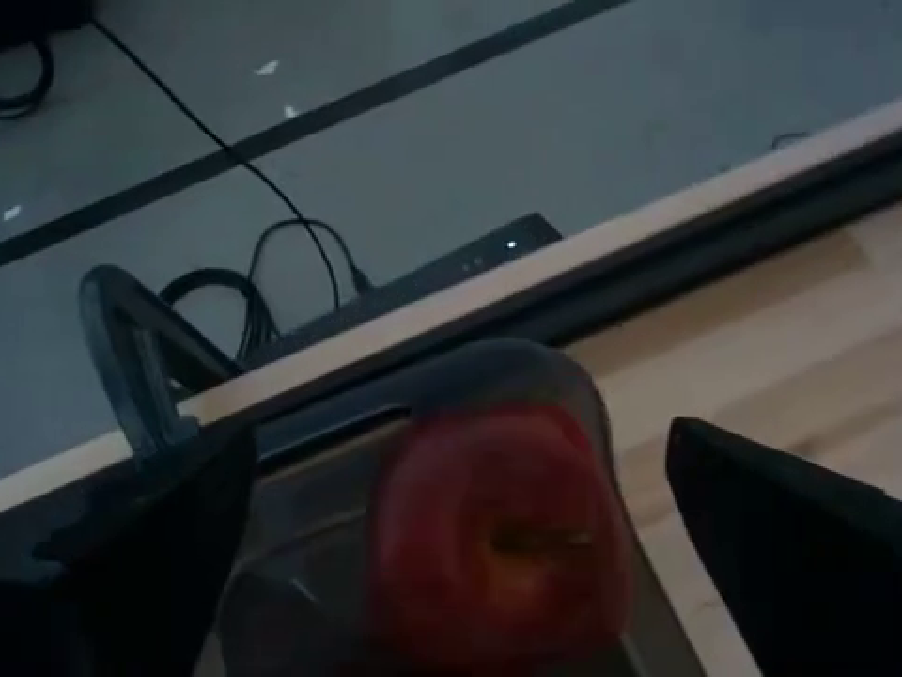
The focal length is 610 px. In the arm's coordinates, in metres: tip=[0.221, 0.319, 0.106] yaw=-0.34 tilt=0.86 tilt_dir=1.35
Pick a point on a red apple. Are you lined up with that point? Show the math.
Red apple: at (504, 536)
Going straight down, the gripper lands at: (477, 479)
Offset right in the image ≈ 0.005 m
Offset up in the image ≈ -0.011 m
Image right, in the arm's axes = (cos(yaw), sin(yaw)) = (cos(-0.34), sin(-0.34)) = (0.943, -0.333)
Image up, in the arm's axes = (-sin(yaw), cos(yaw)) = (0.333, 0.943)
Move = offset right * image right + offset up * image up = 0.005 * (0.943, -0.333) + (-0.011) * (0.333, 0.943) = (0.001, -0.012) m
Goal = tip + move = (0.221, 0.319) + (0.001, -0.012) = (0.222, 0.307) m
Length of the move = sqrt(0.001^2 + (-0.012)^2) = 0.012 m
Lined up (within 0.02 m)? 0.012 < 0.02, so yes
